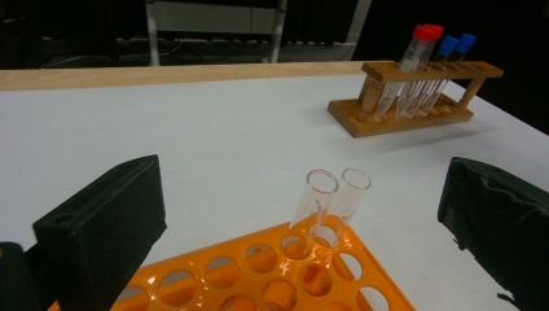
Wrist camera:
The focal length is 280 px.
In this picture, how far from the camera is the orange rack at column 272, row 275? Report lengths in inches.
Maybe 5.9 in.
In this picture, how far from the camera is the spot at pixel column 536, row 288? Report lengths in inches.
Maybe 2.3 in.
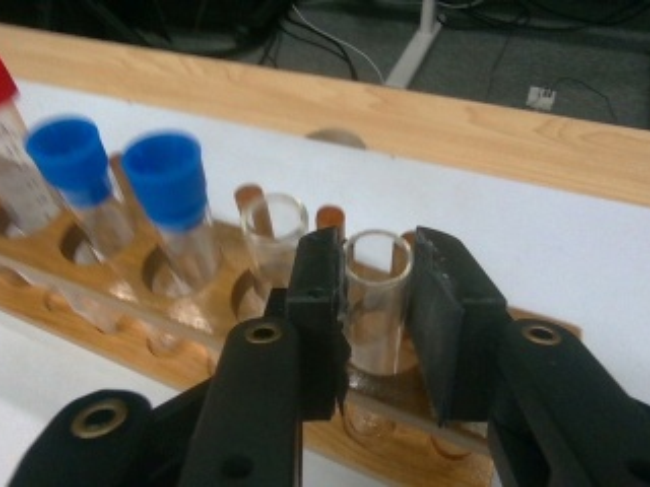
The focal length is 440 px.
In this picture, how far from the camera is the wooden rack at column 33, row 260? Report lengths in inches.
Maybe 5.2 in.
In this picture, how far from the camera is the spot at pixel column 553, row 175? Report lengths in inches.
Maybe 10.9 in.
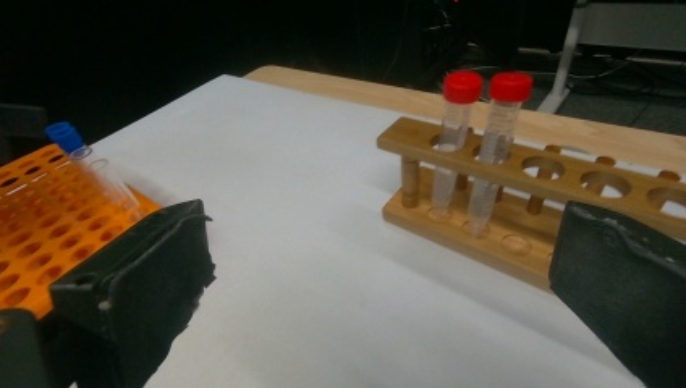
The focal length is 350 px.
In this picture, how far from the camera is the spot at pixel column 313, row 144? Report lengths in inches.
Maybe 16.3 in.
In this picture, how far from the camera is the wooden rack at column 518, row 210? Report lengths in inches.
Maybe 10.7 in.
